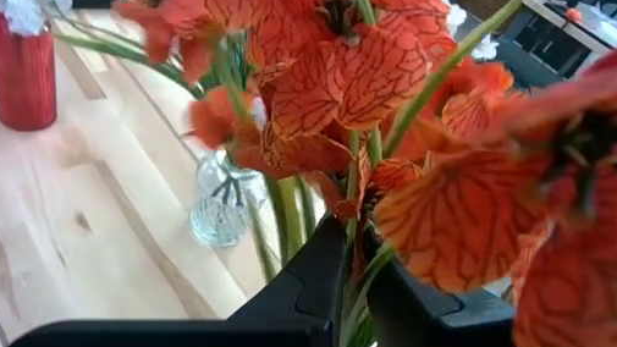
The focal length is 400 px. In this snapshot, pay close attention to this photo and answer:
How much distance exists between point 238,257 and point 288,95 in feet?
1.15

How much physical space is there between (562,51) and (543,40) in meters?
0.15

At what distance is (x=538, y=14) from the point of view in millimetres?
2582

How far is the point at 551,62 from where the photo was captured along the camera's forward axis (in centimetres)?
263.0

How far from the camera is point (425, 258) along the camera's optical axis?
0.200 ft

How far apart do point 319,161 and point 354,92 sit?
1.9cm

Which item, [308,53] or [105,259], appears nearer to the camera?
[308,53]

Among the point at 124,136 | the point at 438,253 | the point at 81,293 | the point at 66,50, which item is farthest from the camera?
the point at 66,50

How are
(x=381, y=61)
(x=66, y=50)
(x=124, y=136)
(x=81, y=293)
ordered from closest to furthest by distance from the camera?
(x=381, y=61), (x=81, y=293), (x=124, y=136), (x=66, y=50)

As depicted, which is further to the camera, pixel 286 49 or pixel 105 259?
pixel 105 259

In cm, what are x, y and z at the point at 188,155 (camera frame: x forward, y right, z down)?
(48.7, -14.5, -2.2)

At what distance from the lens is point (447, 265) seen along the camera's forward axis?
0.193 ft

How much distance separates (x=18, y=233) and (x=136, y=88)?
0.809 ft

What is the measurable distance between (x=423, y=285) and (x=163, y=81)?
0.57 metres

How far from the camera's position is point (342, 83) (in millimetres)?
87

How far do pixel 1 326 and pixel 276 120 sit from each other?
1.086 ft

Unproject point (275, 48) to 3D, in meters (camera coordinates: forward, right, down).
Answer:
(0.093, -0.008, -0.029)

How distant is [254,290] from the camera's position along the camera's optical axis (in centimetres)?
39.7

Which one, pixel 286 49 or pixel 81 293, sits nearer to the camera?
pixel 286 49

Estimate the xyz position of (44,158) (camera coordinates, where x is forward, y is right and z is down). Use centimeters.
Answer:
(41.3, -27.0, -1.6)

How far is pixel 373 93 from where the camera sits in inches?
3.36

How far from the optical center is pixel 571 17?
8.054ft

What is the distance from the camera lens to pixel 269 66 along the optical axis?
0.09m
